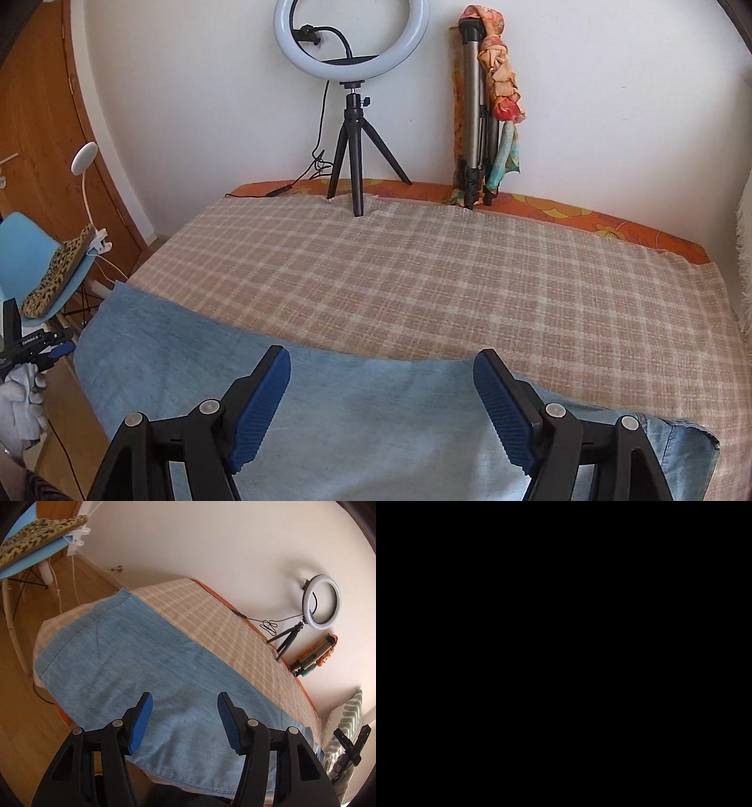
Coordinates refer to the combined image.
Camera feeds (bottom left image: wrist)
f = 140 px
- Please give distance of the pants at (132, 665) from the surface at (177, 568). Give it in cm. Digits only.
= 62
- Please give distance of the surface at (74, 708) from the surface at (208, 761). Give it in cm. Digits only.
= 18
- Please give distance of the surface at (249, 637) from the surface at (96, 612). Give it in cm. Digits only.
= 46
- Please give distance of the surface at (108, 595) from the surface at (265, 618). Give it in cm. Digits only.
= 89
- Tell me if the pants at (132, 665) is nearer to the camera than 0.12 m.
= No.
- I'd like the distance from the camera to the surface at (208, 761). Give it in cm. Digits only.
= 15
